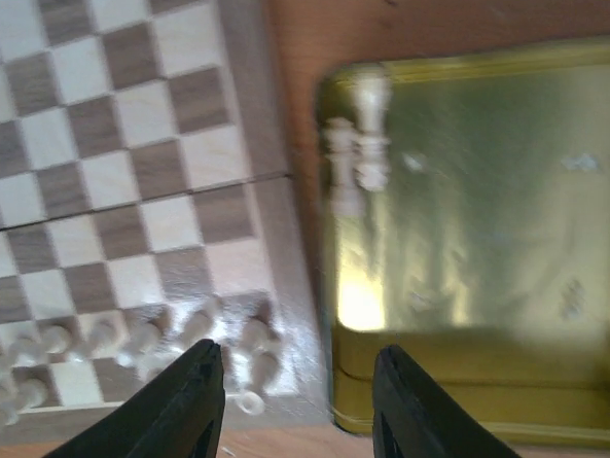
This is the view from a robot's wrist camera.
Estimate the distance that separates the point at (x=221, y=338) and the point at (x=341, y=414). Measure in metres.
0.076

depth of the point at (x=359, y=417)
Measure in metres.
0.202

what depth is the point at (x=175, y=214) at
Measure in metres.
0.214

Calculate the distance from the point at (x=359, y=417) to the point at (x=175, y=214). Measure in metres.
0.141

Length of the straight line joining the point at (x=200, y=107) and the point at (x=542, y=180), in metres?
0.177

